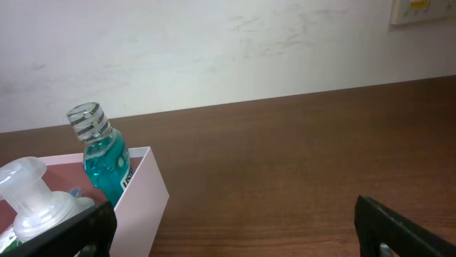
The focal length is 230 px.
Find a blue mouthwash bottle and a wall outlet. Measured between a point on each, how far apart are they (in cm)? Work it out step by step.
Blue mouthwash bottle: at (108, 170), depth ≈ 23.1 cm
Wall outlet: at (412, 11), depth ≈ 48.8 cm
Gap across the image ≈ 59.0 cm
Depth gap = 48.8 - 23.1 = 25.7 cm
Straight-line distance = sqrt(gap across the image^2 + depth gap^2) = sqrt(59.0^2 + 25.7^2) = 64.4 cm
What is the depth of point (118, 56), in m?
0.581
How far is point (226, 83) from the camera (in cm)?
60.6
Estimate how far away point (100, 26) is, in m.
0.547
